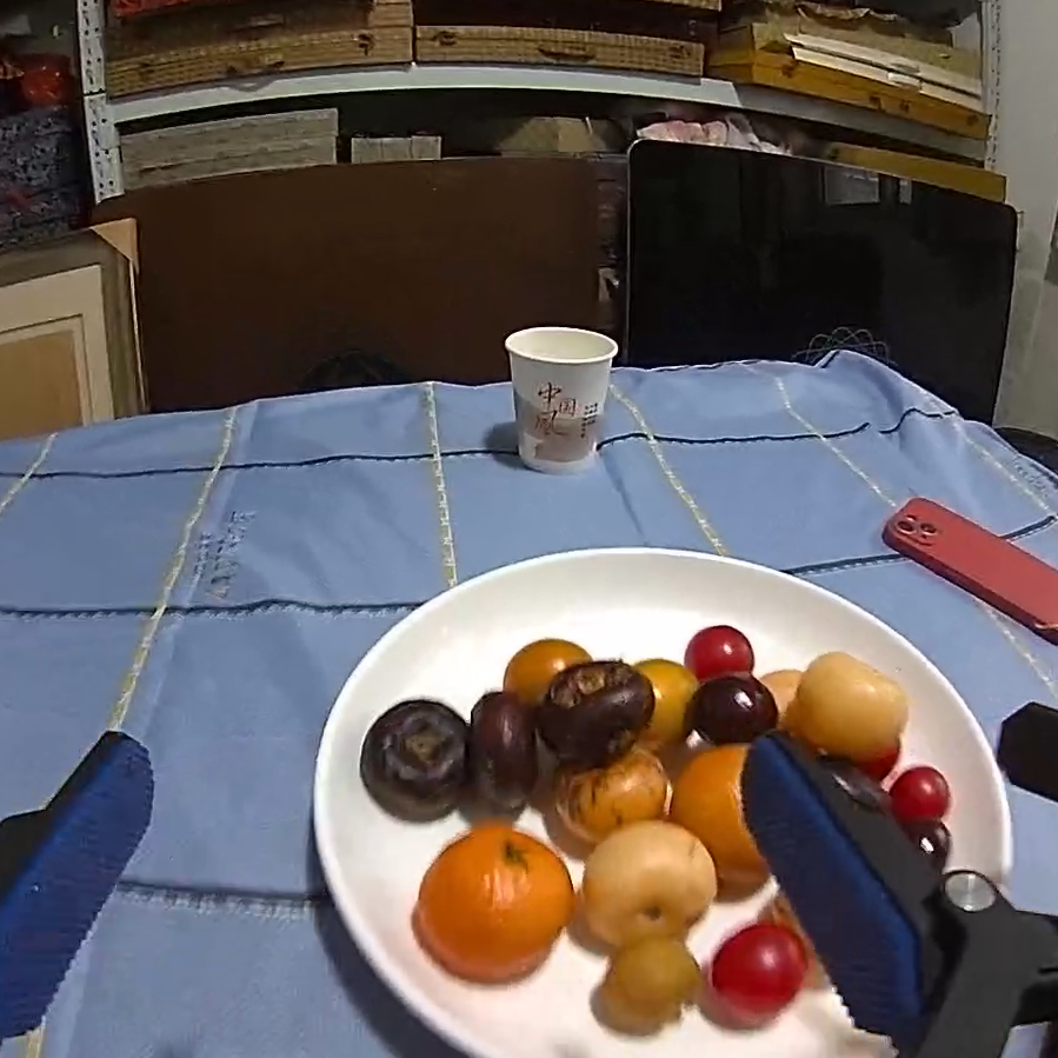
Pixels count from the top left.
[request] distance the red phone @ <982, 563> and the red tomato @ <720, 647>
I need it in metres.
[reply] 0.241 m
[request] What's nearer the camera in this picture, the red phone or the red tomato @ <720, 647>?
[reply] the red tomato
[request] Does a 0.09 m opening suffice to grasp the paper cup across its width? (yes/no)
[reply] yes
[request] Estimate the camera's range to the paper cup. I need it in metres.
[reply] 0.430 m
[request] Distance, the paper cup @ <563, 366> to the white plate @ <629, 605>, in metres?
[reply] 0.170 m
